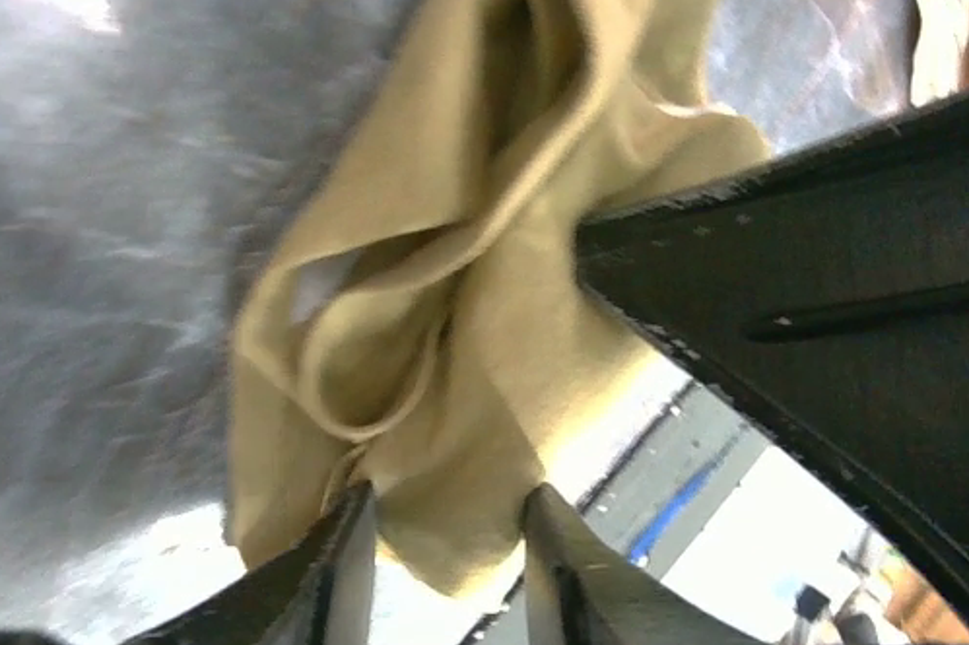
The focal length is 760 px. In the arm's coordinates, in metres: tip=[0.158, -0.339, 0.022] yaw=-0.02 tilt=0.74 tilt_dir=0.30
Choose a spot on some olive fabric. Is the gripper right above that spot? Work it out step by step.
Olive fabric: at (426, 354)
Where the gripper would land: (447, 492)
Error right in the picture ≈ 0.000 m
Error up in the picture ≈ 0.029 m
Picture right, in the arm's axes = (cos(yaw), sin(yaw)) = (cos(-0.02), sin(-0.02)) = (1.000, -0.020)
Picture up, in the arm's axes = (-sin(yaw), cos(yaw)) = (0.020, 1.000)
Move = error right × picture right + error up × picture up = 0.000 × (1.000, -0.020) + 0.029 × (0.020, 1.000) = (0.001, 0.029) m
Target = tip + move = (0.158, -0.339) + (0.001, 0.029) = (0.159, -0.310) m
Length of the move = √(0.001² + 0.029²) = 0.029 m
Lined up (within 0.02 m)? 0.029 ≥ 0.02, so no
